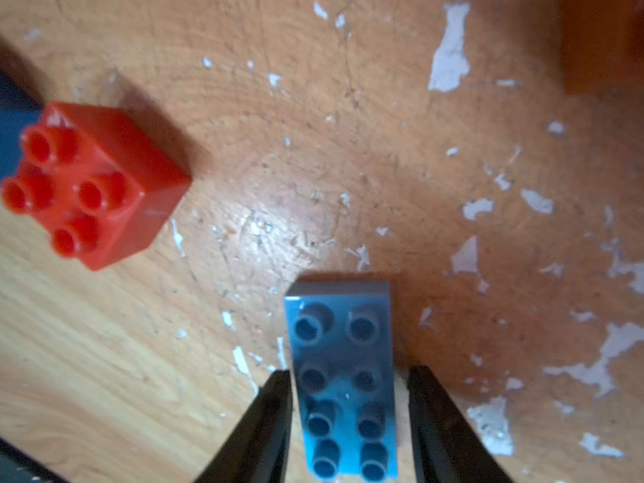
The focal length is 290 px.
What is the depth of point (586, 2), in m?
0.06
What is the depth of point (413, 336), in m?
0.10
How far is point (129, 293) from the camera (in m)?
0.11
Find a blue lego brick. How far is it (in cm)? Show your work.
Position in the image: (340, 330)
Edge pixels: (297, 383), (393, 379)
Size in the image = sqrt((393 - 297)^2 + (383 - 379)^2) = 96 px
True size: about 2.8 cm
Depth = focal length * true size / size in the image = 290 * 2.8 / 96 = 8.5 cm
